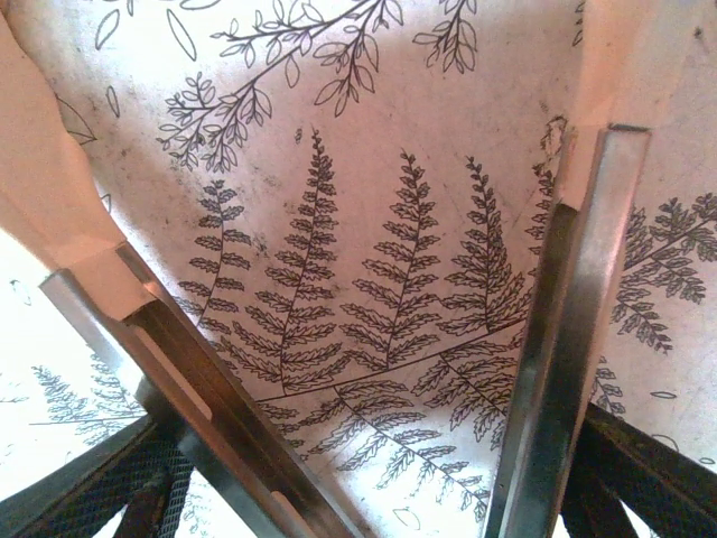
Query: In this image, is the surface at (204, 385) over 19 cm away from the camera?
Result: nope
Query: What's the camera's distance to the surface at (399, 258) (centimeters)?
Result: ~8.9 cm
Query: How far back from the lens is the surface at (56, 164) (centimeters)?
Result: ~7.9 cm
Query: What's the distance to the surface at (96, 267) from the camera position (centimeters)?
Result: ~7.7 cm
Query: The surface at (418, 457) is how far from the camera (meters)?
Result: ~0.101 m
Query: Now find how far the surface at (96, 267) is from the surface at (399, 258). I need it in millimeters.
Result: ~56 mm
